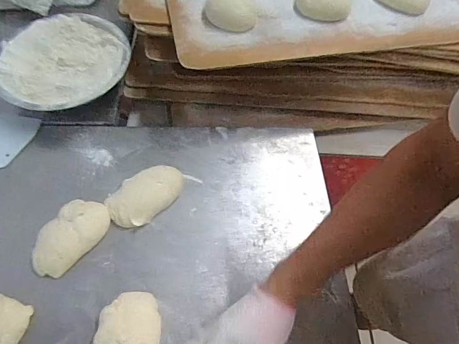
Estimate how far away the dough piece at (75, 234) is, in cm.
54.8
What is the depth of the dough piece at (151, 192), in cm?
58.9
